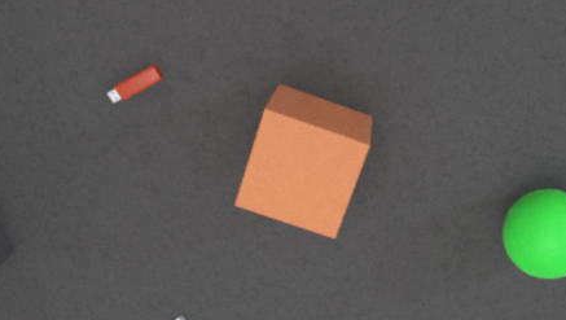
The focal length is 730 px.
The depth of the surface at x=122, y=239 is 51.7 centimetres.
The straight-line distance between the plug at x=135, y=83 and the ball at x=548, y=233 is 26.9 centimetres.
A straight line from the block at x=305, y=161 to the surface at x=518, y=233 would be 13.9 centimetres long.
Of the two, the block at x=305, y=161 and the surface at x=139, y=267, the farther is the surface at x=139, y=267.
